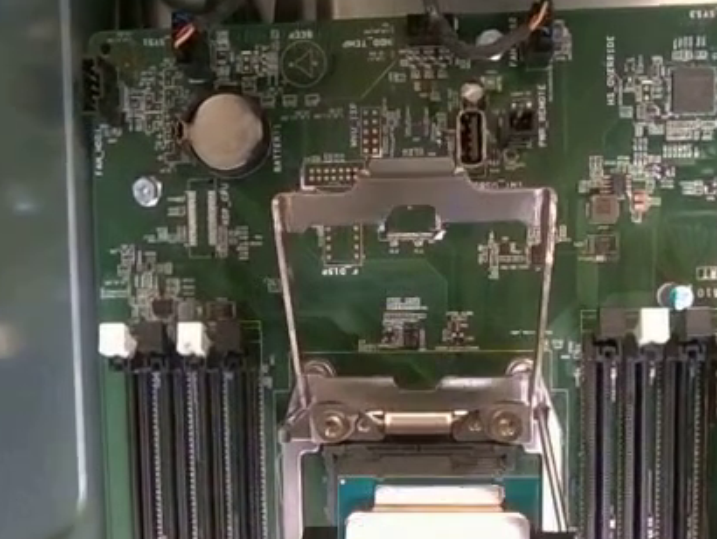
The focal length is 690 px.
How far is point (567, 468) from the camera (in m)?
0.185
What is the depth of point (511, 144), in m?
0.182
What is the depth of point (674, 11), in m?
0.177
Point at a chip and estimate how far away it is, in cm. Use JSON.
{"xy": [691, 81], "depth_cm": 17.7}
